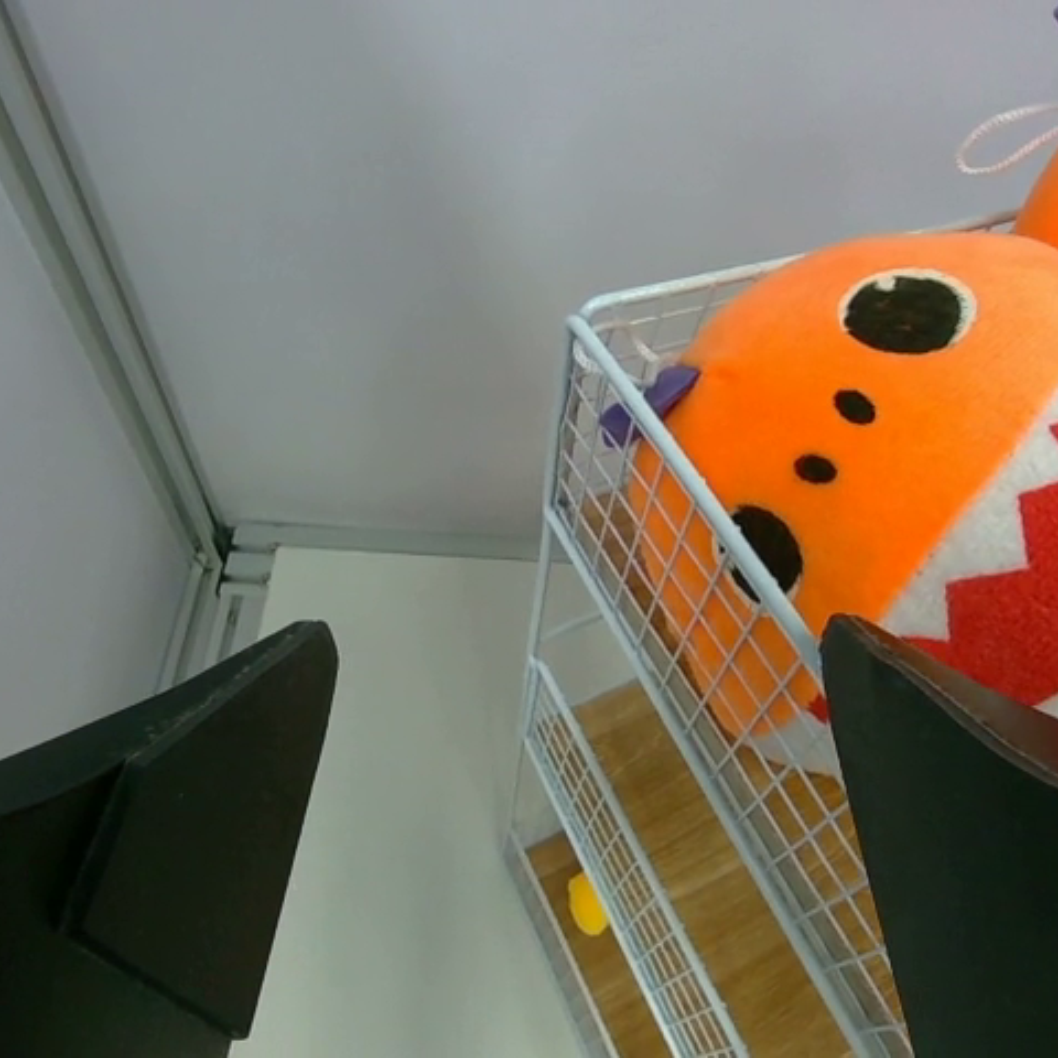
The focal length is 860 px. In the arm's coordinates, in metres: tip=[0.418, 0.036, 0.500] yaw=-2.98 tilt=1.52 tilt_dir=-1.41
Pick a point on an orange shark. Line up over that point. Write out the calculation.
Orange shark: at (933, 486)
Spot straight below the gripper: (507, 1030)
Error right in the image ≈ 0.061 m
Error up in the image ≈ 0.024 m
Image right, in the arm's axes = (cos(yaw), sin(yaw)) = (cos(-2.98), sin(-2.98)) = (-0.987, -0.161)
Image up, in the arm's axes = (-sin(yaw), cos(yaw)) = (0.161, -0.987)
Move = error right × image right + error up × image up = 0.061 × (-0.987, -0.161) + 0.024 × (0.161, -0.987) = (-0.056, -0.034) m
Target = tip + move = (0.418, 0.036) + (-0.056, -0.034) = (0.362, 0.002) m
Distance to move = √((-0.056)² + (-0.034)²) = 0.066 m
Already lined up (within 0.02 m)? 0.066 ≥ 0.02, so no
